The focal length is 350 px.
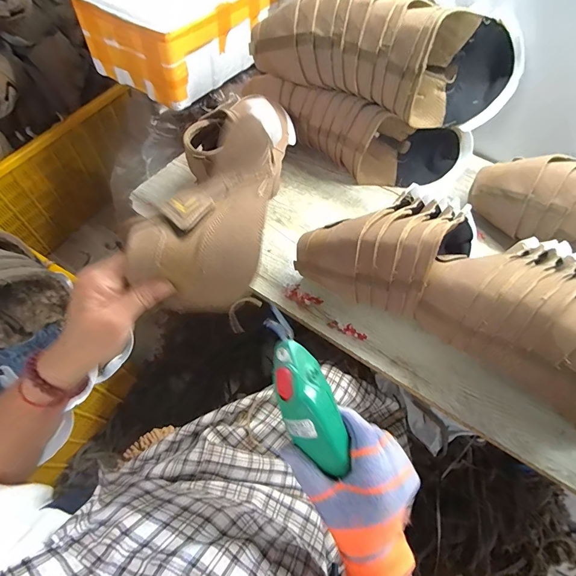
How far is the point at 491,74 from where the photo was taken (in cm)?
65.9

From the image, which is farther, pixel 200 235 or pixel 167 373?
pixel 167 373

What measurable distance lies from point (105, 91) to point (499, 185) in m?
1.168

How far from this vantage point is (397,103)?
0.629 m

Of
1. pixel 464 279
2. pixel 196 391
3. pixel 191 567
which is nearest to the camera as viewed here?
pixel 191 567

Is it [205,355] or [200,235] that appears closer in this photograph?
[200,235]

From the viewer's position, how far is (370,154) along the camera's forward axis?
79.6 centimetres

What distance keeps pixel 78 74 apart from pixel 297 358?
1.211 m

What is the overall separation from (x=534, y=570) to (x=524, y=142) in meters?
1.011

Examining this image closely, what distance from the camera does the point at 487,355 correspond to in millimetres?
512

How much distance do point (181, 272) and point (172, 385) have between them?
84.9cm

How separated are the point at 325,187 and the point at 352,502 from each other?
0.625m

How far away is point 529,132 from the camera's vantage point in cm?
73.9

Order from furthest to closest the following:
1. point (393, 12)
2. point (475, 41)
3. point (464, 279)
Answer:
1. point (475, 41)
2. point (393, 12)
3. point (464, 279)

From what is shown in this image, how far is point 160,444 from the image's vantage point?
0.492m

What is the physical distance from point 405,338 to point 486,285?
0.540 feet

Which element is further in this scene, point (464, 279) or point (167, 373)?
point (167, 373)

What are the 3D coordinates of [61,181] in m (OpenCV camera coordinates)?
(-0.749, -0.354, 1.152)

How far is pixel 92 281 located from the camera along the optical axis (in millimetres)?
275

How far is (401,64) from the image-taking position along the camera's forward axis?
22.65 inches

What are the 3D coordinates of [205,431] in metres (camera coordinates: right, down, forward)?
(-0.121, 0.210, 0.511)

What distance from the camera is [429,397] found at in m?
0.552

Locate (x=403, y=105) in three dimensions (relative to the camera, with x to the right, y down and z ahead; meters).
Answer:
(0.208, -0.328, 0.623)
